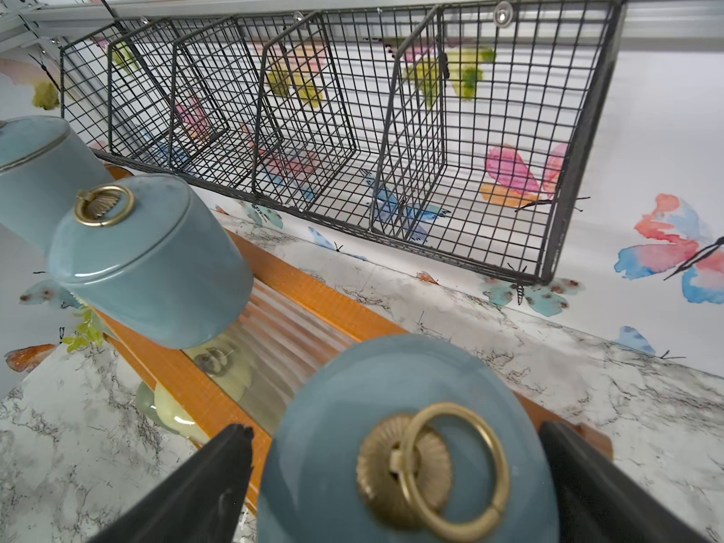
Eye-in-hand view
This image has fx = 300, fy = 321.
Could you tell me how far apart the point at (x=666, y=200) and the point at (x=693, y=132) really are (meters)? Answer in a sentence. The straight-line distance between the point at (x=666, y=200) and the point at (x=693, y=132) is 0.062 meters.
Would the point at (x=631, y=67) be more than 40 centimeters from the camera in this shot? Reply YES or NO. NO
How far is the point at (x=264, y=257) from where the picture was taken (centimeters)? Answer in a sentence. From the lens, the point at (x=264, y=257) is about 24.6 centimeters away.
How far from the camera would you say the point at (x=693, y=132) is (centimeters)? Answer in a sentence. Measured from the camera, the point at (x=693, y=132) is 21.9 centimeters away.
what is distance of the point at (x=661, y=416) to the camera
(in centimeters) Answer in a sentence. Measured from the camera, the point at (x=661, y=416) is 35.5 centimeters away.
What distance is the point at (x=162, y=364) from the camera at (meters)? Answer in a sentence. Looking through the camera, the point at (x=162, y=364) is about 0.207 meters away.
